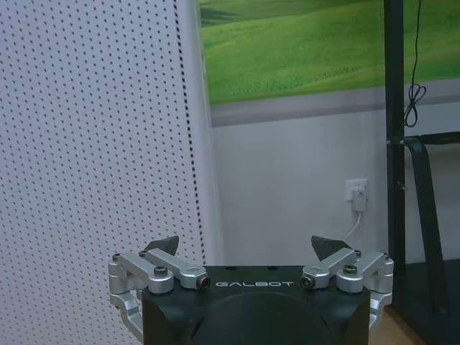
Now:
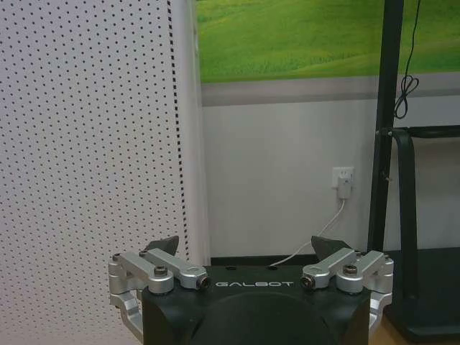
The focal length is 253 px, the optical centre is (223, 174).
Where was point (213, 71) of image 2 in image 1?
[220, 92]
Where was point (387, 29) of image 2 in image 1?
[388, 41]
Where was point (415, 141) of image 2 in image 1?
[429, 148]
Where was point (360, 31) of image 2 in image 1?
[362, 46]
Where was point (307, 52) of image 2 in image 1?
[311, 68]
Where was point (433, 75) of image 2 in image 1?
[440, 83]
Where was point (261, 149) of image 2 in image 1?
[271, 165]
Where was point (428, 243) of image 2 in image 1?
[452, 254]
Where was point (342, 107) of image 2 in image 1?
[350, 119]
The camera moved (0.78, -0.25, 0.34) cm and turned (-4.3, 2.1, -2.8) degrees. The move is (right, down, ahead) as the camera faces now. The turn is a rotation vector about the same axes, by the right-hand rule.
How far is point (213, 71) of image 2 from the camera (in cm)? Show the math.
In image 1: (220, 92)
Lens distortion: small
Without the rotation = (220, 92) rotated by (4.3, -2.1, 2.8) degrees = (215, 70)
Shift in x = 215 - 213 = 2 px, too small to triangulate
Depth by eye ≈ 82.0 cm
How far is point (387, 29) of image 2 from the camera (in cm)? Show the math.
In image 1: (388, 41)
Lens distortion: small
Without the rotation = (388, 41) rotated by (4.3, -2.1, 2.8) degrees = (388, 28)
Shift in x = 388 - 387 = 1 px, too small to triangulate
Depth by eye ≈ 70.0 cm
